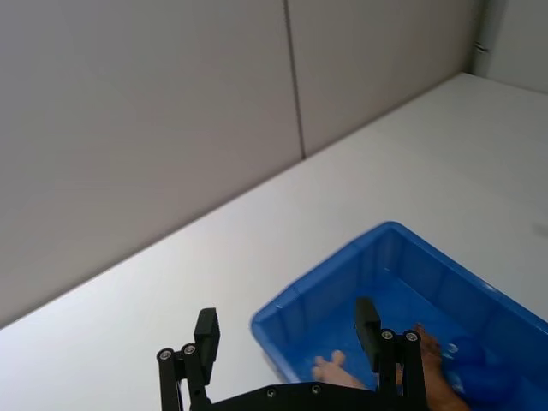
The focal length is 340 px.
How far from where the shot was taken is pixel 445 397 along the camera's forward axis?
0.258 m

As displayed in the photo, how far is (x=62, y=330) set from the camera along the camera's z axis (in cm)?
38.3

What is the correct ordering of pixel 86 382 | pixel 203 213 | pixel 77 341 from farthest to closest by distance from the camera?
pixel 203 213, pixel 77 341, pixel 86 382

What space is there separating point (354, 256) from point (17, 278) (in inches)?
15.13

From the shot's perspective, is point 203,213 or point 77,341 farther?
point 203,213

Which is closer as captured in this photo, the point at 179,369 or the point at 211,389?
the point at 179,369

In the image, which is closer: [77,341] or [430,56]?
[77,341]

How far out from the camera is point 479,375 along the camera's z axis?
10.14 inches

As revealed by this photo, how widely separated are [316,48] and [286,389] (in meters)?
0.452

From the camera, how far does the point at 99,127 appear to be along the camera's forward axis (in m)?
0.361

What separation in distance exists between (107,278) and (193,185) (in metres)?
0.163

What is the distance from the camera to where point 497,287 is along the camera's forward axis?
34.6 cm

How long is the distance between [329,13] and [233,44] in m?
0.150

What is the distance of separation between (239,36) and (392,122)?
0.332 meters

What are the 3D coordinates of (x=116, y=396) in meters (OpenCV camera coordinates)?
(-0.152, 0.188, 0.320)

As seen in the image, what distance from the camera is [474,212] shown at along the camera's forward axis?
423 millimetres

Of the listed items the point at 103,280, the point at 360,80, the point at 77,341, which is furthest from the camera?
the point at 360,80

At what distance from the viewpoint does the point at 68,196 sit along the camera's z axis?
379 mm

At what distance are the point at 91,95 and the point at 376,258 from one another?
1.099ft

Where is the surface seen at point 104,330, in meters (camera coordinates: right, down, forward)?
(-0.192, 0.146, 0.376)

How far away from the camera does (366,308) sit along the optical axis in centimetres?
16.8

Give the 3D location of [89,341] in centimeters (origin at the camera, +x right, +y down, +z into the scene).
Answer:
(-20.5, 15.5, 36.8)

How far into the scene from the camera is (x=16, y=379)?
0.347 metres
